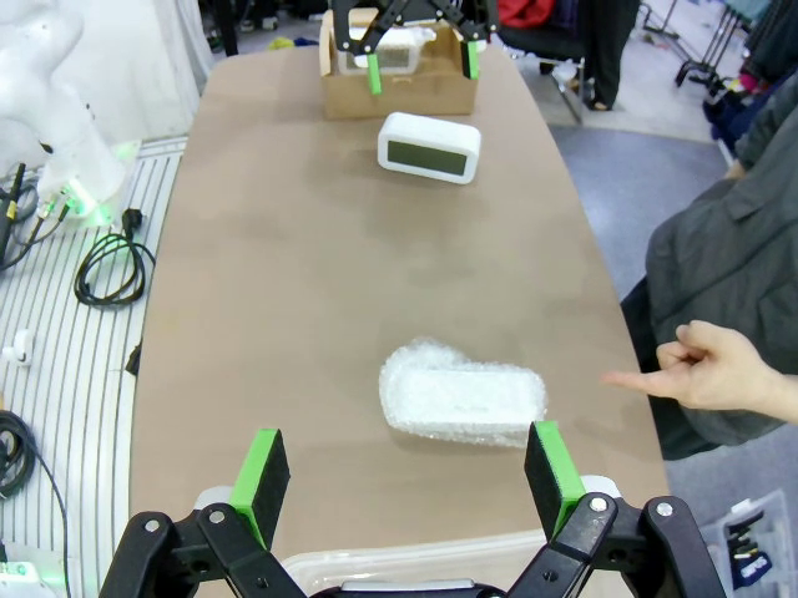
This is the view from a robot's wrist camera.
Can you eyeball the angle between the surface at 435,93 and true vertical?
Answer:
3 deg.
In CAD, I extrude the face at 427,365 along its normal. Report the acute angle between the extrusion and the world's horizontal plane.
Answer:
78 deg.
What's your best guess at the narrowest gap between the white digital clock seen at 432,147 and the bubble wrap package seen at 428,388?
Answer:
26.8 cm.
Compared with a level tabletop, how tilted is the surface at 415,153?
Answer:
89 deg.
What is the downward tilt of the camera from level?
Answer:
61 deg.
